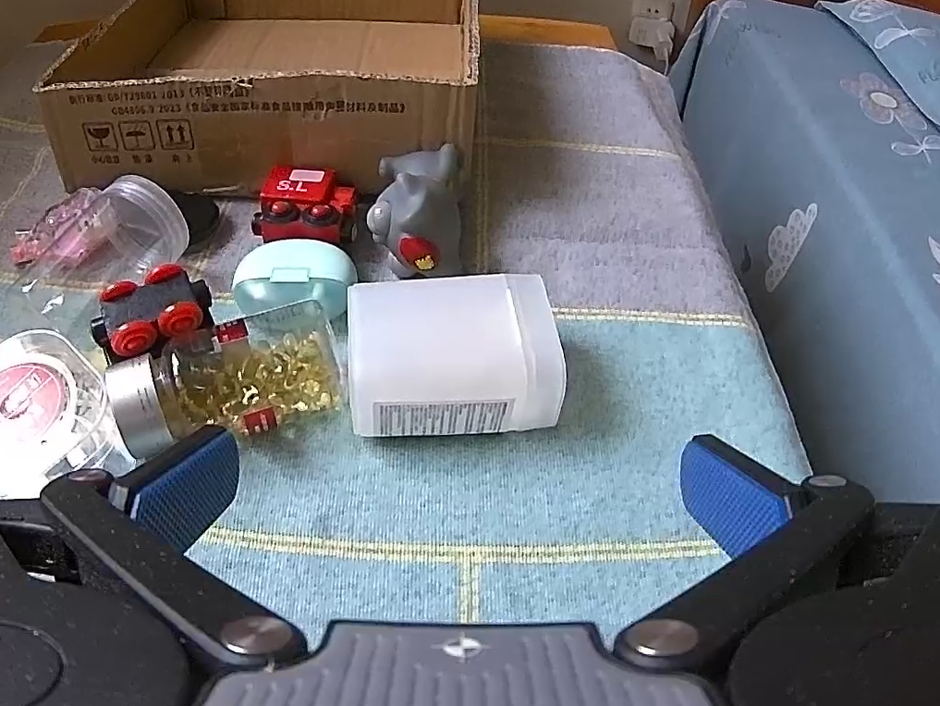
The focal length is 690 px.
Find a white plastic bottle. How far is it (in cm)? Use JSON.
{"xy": [441, 353], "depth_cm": 26.1}
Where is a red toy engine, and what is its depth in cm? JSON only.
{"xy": [302, 204], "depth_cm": 34.4}
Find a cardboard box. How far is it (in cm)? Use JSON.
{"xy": [302, 44], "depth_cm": 50.8}
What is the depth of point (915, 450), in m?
0.491
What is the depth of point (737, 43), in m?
0.963
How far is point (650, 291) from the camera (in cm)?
35.2
